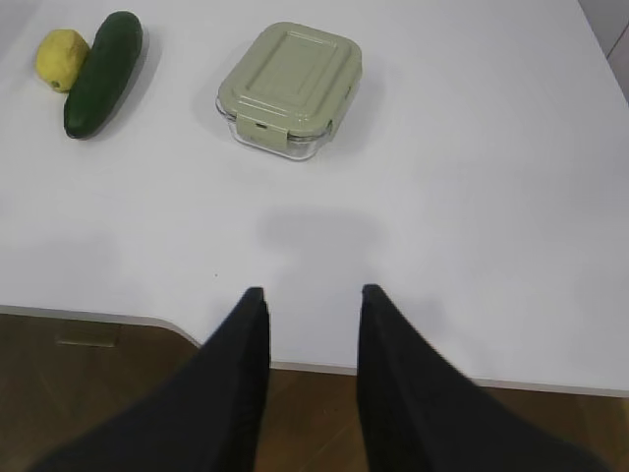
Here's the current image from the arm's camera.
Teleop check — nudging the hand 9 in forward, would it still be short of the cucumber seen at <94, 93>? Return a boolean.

true

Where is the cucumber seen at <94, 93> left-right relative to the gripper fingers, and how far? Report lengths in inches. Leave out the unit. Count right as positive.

-7

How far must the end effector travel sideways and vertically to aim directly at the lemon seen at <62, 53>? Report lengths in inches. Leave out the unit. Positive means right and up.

(-9, +1)

